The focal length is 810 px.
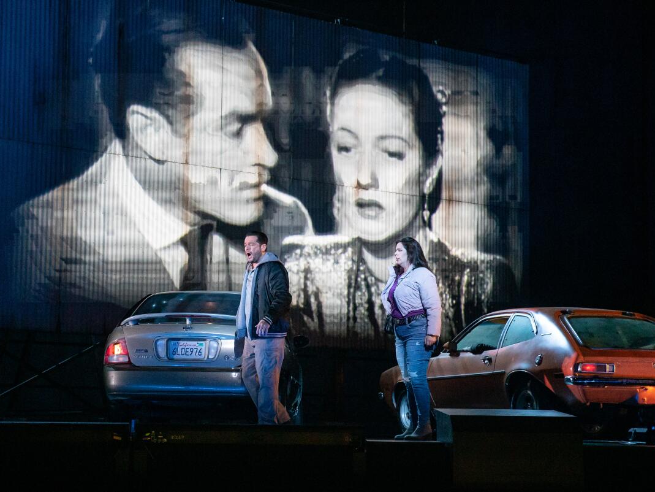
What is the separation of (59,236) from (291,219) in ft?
12.6

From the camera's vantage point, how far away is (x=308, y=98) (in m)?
14.3

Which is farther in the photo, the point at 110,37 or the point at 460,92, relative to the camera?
the point at 460,92

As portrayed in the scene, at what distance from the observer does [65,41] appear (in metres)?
12.6

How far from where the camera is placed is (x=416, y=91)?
50.2 feet

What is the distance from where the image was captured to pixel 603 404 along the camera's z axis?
7.12 m

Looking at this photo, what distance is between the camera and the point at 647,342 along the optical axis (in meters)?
7.83

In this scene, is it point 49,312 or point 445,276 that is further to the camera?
point 445,276

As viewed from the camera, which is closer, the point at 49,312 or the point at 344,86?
the point at 49,312

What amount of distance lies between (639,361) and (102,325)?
26.4 ft

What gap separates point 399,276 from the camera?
7.66m

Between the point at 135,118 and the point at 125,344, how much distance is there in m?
6.64

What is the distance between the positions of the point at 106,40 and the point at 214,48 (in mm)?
1768

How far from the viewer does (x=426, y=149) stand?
1521 centimetres

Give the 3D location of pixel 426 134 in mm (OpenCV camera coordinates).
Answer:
(1841, -2076, 15229)

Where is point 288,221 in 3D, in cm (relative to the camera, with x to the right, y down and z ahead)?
(-66, -42, 1389)

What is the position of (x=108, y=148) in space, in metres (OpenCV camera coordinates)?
(-3.44, -1.52, 12.71)

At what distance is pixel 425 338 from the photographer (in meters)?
7.30

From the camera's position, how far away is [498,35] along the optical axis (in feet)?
60.5

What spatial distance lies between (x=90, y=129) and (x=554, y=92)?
10812mm

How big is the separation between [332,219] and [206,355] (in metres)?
7.29
